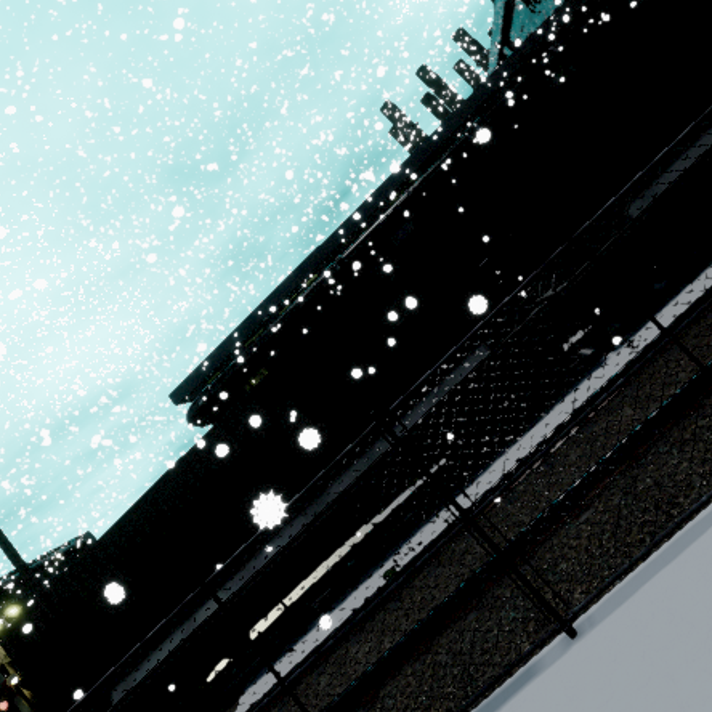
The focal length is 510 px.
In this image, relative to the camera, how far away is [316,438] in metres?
3.16

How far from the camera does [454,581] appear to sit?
638 cm

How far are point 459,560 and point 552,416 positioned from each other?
3160 mm

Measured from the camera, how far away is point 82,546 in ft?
194

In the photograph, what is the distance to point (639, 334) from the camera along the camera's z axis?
8355mm

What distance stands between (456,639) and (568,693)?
168cm

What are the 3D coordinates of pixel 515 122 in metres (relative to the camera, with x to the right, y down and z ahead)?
(5.91, -8.68, 17.92)

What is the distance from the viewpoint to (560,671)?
151 inches

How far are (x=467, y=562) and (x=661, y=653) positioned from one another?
3.47 metres

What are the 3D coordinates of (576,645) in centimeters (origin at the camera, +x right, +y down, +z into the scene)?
(162, 209, 389)

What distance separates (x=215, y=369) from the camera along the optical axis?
1148 inches

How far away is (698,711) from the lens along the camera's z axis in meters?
2.70

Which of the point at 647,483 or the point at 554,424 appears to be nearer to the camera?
the point at 647,483

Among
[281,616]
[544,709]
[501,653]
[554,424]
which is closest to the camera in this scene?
[544,709]

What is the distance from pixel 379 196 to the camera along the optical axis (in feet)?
86.5

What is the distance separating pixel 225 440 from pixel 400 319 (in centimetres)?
420

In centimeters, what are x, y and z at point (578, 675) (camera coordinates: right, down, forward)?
(152, 215, 363)

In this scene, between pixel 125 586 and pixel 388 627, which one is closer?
pixel 388 627

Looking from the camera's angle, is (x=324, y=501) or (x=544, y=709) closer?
(x=544, y=709)

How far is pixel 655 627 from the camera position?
3377 millimetres

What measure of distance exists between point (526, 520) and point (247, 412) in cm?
594

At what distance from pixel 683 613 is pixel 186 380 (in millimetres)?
28178

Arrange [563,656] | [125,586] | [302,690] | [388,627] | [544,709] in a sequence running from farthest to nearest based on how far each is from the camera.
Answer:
[125,586]
[302,690]
[388,627]
[563,656]
[544,709]
